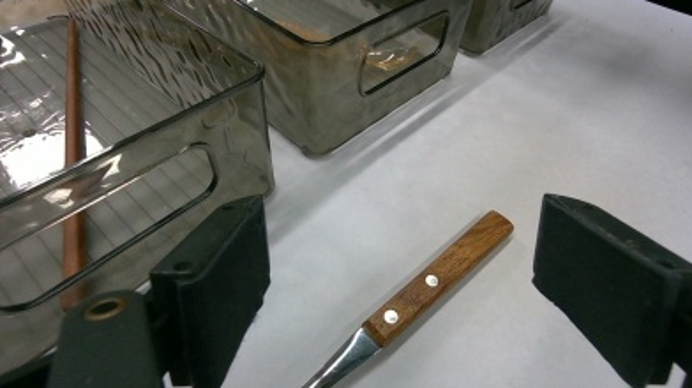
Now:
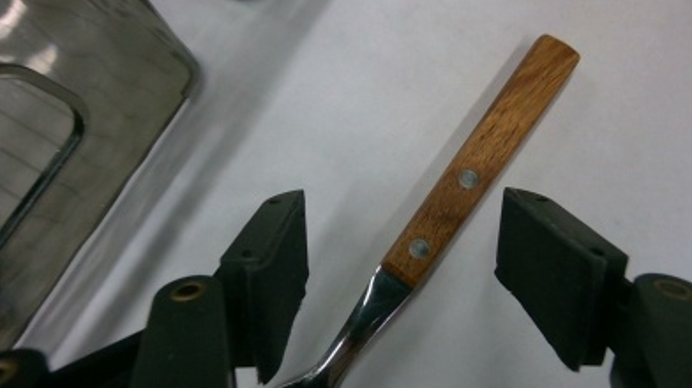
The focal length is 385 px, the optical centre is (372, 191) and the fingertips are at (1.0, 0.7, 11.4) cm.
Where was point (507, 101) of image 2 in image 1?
[464, 241]
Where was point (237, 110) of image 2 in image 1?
[289, 215]
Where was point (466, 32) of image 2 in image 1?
[444, 202]
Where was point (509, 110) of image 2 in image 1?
[464, 246]
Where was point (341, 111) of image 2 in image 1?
[356, 230]
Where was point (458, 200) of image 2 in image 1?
[423, 292]
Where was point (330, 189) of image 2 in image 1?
[338, 275]
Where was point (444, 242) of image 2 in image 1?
[410, 317]
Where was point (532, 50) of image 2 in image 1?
[483, 216]
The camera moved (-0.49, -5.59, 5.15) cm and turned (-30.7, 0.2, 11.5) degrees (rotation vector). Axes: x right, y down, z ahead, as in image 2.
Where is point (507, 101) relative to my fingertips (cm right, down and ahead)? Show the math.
Match in image 1: (464, 241)
Lens distortion: small
Without the rotation = (464, 241) rotated by (30.7, -0.2, -11.5) degrees = (458, 4)
Parallax in y = 4 - 101 = -97 px
Pixels from centre = 4 - 191 = -187 px
Depth = (focal length * move down - pixels from centre * move ahead) / parallax = (385 * (-5.59) - (-187) * 5.15) / (-97) = (-2152.15 - (-963.05)) / (-97) = -1189.1 / (-97) = 12.3 cm
Right of the camera = (x - centre x) * depth / focal length = (507 - 372) * 12.3 / 385 = 4.3 cm
Down from the camera = (y - centre y) * depth / focal length = (101 - 191) * 12.3 / 385 = -2.9 cm
Offset = (right, down, depth) - fingertips = (4.3, -2.9, 12.3) - (1.0, 0.7, 11.4) = (3.3, -3.6, 0.9) cm
Between the fingers? no
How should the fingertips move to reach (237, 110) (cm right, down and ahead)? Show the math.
Match in image 1: (289, 215)
Lens distortion: small
Without the rotation = (289, 215) rotated by (30.7, -0.2, -11.5) degrees = (263, 15)
Parallax in y = 15 - 110 = -95 px
Pixels from centre = 15 - 191 = -176 px
Depth = (focal length * move down - pixels from centre * move ahead) / parallax = (385 * (-5.59) - (-176) * 5.15) / (-95) = (-2152.15 - (-906.4)) / (-95) = -1245.75 / (-95) = 13.1 cm
Right of the camera = (x - centre x) * depth / focal length = (237 - 372) * 13.1 / 385 = -4.6 cm
Down from the camera = (y - centre y) * depth / focal length = (110 - 191) * 13.1 / 385 = -2.8 cm
Offset = (right, down, depth) - fingertips = (-4.6, -2.8, 13.1) - (1.0, 0.7, 11.4) = (-5.6, -3.5, 1.7) cm
Between the fingers? no
